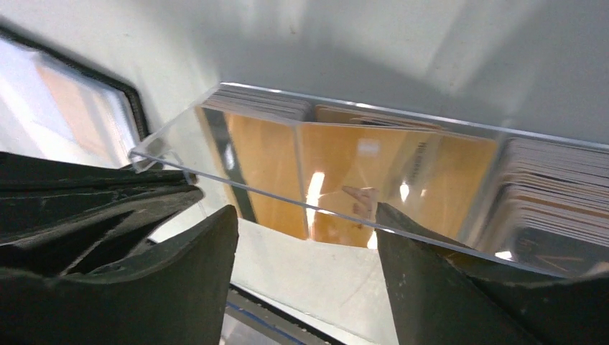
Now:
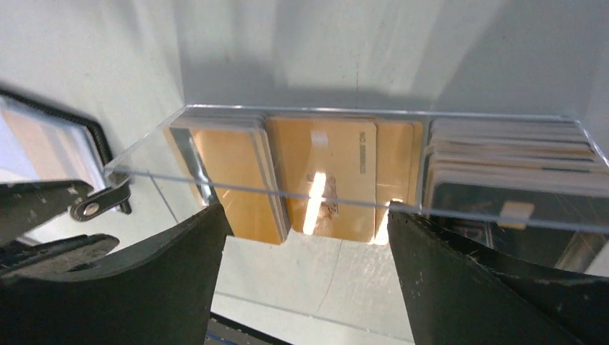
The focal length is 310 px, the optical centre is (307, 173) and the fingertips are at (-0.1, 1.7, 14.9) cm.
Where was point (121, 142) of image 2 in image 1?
[156, 110]
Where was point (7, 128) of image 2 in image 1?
[44, 85]
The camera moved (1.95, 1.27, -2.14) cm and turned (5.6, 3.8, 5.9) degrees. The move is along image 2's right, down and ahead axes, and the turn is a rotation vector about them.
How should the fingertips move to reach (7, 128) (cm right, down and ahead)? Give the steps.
Same point in image 1: (44, 85)
Lens distortion: small
Corrected for the turn = (44, 85) rotated by (-5.6, -3.8, -5.9) degrees = (6, 142)
Parallax in y = 142 − 128 = 14 px
Pixels from centre = 142 − 173 = -31 px
Depth = (focal length × move down − pixels from centre × move ahead) / parallax = (310 × 1.27 − (-31) × (-2.14)) / 14 = (393.7 − 66.34) / 14 = 327.36 / 14 = 23.4 cm
Right of the camera ≈ -22.9 cm
Down from the camera ≈ -3.5 cm
Offset = (right, down, depth) − fingertips = (-22.9, -3.5, 23.4) − (-0.1, 1.7, 14.9) = (-22.8, -5.2, 8.5) cm
Is that point where the fingertips would close? no
